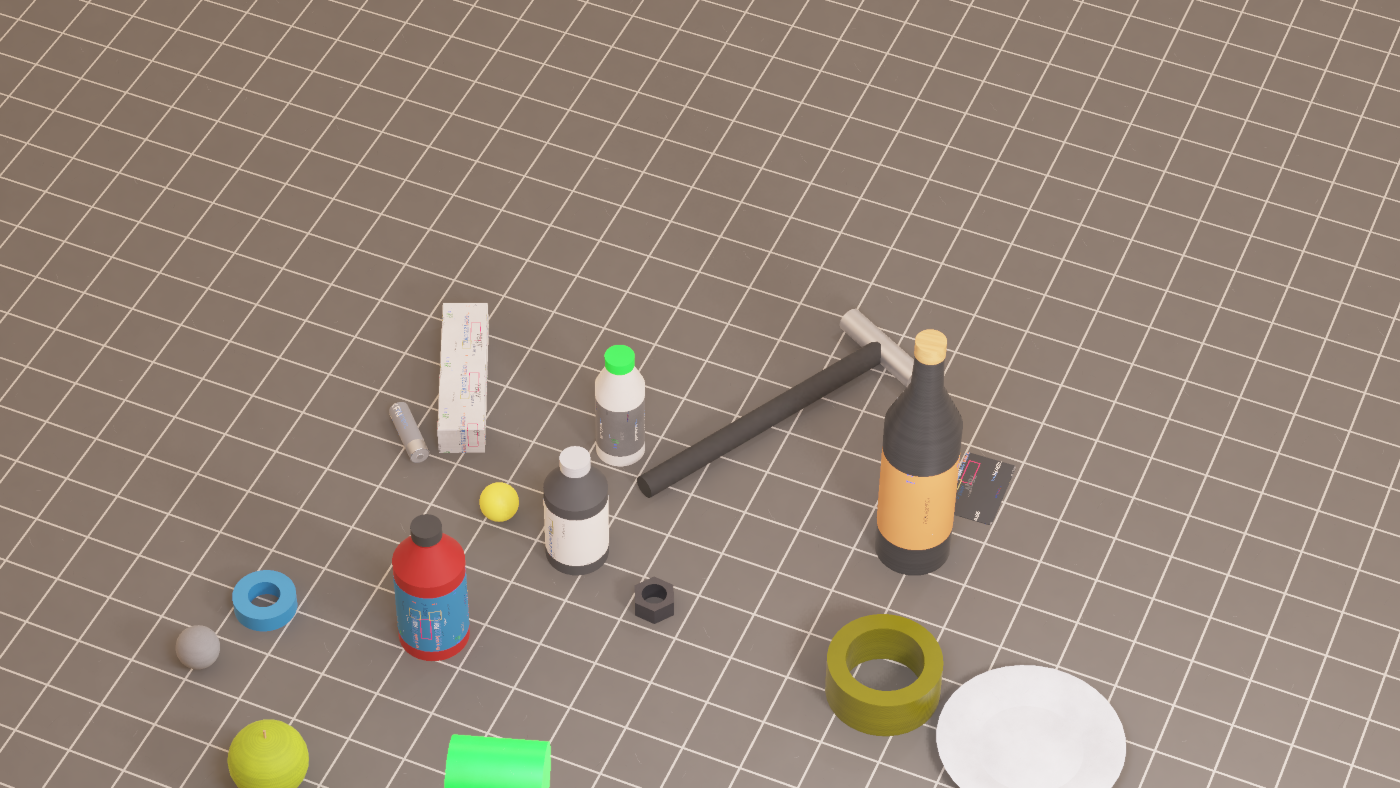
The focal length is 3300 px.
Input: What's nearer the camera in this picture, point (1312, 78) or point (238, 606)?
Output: Point (238, 606).
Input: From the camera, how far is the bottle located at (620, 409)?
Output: ~3.33 m.
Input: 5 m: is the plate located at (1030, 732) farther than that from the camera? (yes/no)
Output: No.
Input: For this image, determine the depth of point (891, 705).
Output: ~3.13 m.
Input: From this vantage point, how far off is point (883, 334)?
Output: ~3.49 m.
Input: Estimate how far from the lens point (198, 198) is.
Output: ~3.65 m.
